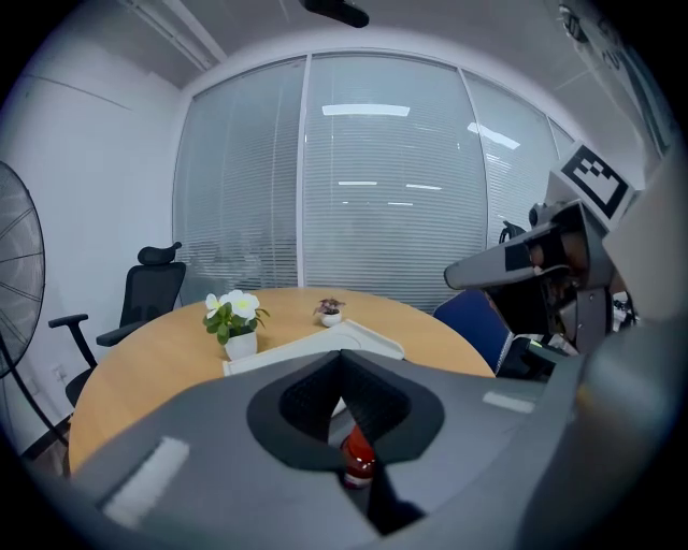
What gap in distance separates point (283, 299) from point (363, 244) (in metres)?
0.494

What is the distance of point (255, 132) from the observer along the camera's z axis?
755 millimetres

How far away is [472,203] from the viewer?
76.2 cm

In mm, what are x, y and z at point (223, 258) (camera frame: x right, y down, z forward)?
(-767, -99, 922)

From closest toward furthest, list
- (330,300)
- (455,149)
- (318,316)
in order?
(330,300), (318,316), (455,149)

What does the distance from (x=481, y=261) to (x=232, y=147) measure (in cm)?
133.0

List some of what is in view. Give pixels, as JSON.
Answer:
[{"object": "small bottle", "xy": [357, 457]}]

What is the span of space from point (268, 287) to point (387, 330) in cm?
76.6

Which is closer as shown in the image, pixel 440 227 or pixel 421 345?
pixel 421 345

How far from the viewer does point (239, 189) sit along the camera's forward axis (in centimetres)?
83.3

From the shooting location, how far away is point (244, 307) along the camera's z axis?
281mm

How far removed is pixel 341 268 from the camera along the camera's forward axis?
887 millimetres

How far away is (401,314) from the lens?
55.6 centimetres

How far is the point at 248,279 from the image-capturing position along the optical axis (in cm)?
93.9

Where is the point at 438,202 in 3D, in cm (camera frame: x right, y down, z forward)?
(54.2, -39.7, 78.2)

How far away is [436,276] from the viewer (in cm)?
85.6

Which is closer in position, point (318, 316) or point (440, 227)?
point (318, 316)

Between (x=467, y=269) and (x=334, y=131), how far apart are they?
1.022 meters
